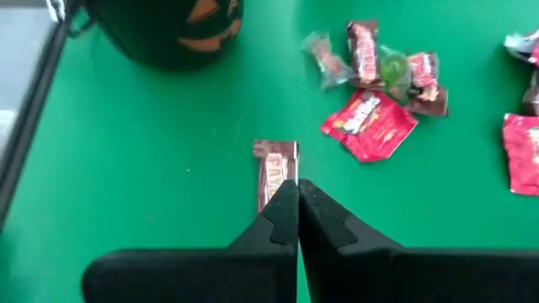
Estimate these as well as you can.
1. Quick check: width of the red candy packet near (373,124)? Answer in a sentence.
The width of the red candy packet near (373,124) is 6.5 cm.
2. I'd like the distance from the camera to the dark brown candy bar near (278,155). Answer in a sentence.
In this image, the depth of the dark brown candy bar near (278,155) is roughly 26.3 cm.
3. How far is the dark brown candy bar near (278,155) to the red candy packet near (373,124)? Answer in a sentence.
In the real scene, the dark brown candy bar near (278,155) and the red candy packet near (373,124) are separated by 10.1 cm, point to point.
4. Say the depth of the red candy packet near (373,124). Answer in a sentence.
From the viewpoint of this photo, the red candy packet near (373,124) is 27.5 cm away.
